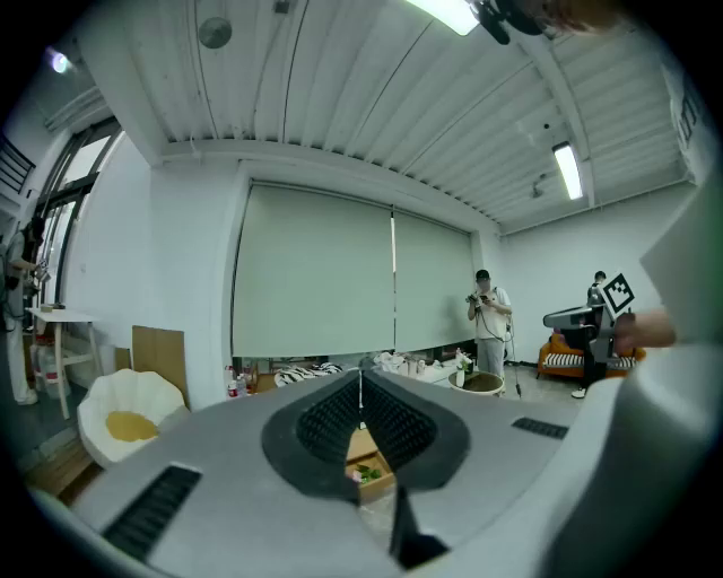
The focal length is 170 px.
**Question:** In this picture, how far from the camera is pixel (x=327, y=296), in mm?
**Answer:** 1708mm

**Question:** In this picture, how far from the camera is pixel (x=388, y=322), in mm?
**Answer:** 1954mm

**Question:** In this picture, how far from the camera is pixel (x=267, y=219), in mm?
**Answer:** 1538mm

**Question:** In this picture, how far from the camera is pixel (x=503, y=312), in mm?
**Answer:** 1637mm

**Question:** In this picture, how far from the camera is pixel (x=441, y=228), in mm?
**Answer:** 2450mm

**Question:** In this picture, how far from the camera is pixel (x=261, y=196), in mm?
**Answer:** 1523mm

